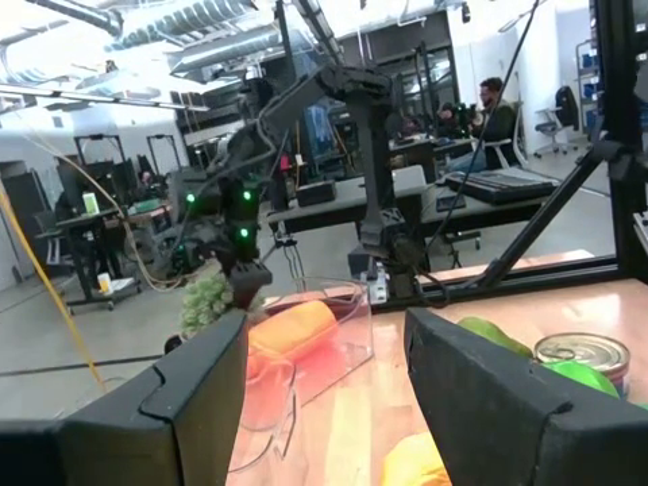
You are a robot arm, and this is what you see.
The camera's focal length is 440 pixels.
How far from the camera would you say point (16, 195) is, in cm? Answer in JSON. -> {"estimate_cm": 412}
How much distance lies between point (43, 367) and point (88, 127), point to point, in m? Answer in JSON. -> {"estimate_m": 3.19}
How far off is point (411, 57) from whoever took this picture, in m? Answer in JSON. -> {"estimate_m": 4.80}
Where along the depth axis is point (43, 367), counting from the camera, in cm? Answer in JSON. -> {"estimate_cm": 302}
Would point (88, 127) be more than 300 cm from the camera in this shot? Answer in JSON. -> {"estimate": true}
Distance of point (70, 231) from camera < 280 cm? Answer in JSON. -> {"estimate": false}
